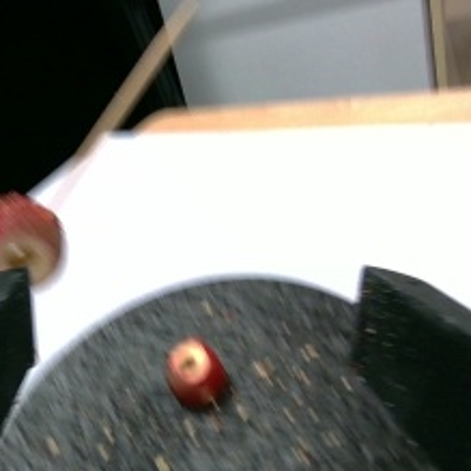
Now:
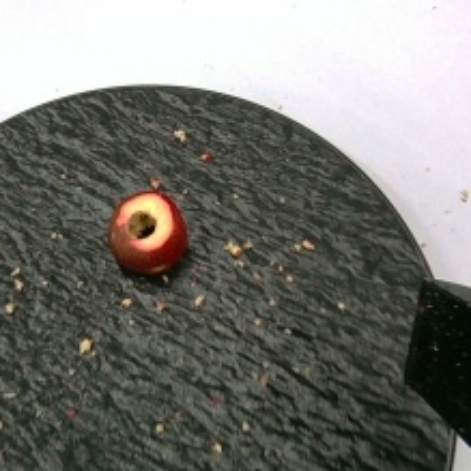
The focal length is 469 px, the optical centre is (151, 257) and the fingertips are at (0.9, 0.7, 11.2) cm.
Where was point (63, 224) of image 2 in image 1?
[138, 388]
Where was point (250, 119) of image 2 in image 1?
[252, 287]
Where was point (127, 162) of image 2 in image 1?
[178, 338]
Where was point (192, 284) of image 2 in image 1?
[237, 406]
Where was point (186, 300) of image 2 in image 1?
[234, 418]
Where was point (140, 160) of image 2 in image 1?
[186, 335]
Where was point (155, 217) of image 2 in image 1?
[196, 359]
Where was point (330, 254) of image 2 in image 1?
[332, 357]
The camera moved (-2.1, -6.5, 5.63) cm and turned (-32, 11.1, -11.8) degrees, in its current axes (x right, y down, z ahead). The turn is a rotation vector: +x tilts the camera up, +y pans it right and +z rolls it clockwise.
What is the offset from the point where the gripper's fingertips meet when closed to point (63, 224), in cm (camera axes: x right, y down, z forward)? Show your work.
Same point in image 1: (138, 388)
Lens distortion: small
Without the rotation = (138, 388) rotated by (32, -11.1, 11.8) degrees = (44, 104)
Parallax in y = 104 - 224 = -120 px
Pixels from centre = 104 - 257 = -153 px
Depth = (focal length * move down - pixels from centre * move ahead) / parallax = (469 * (-6.5) - (-153) * 5.63) / (-120) = (-3048.5 - (-861.39)) / (-120) = -2187.11 / (-120) = 18.2 cm
Right of the camera = (x - centre x) * depth / focal length = (63 - 151) * 18.2 / 469 = -3.4 cm
Down from the camera = (y - centre y) * depth / focal length = (224 - 257) * 18.2 / 469 = -1.3 cm
From the fingertips = (right, down, depth) - fingertips = (-3.4, -1.3, 18.2) - (0.9, 0.7, 11.2) = (-4.3, -2.0, 7.0) cm
Between the fingers? no
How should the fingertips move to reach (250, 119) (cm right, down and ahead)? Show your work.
Same point in image 1: (252, 287)
Lens distortion: small
Without the rotation = (252, 287) rotated by (32, -11.1, 11.8) degrees = (185, 22)
Parallax in y = 22 - 119 = -97 px
Pixels from centre = 22 - 257 = -235 px
Depth = (focal length * move down - pixels from centre * move ahead) / parallax = (469 * (-6.5) - (-235) * 5.63) / (-97) = (-3048.5 - (-1323.05)) / (-97) = -1725.45 / (-97) = 17.8 cm
Right of the camera = (x - centre x) * depth / focal length = (250 - 151) * 17.8 / 469 = 3.8 cm
Down from the camera = (y - centre y) * depth / focal length = (119 - 257) * 17.8 / 469 = -5.2 cm
From the fingertips = (right, down, depth) - fingertips = (3.8, -5.2, 17.8) - (0.9, 0.7, 11.2) = (2.9, -5.9, 6.6) cm
Between the fingers? no
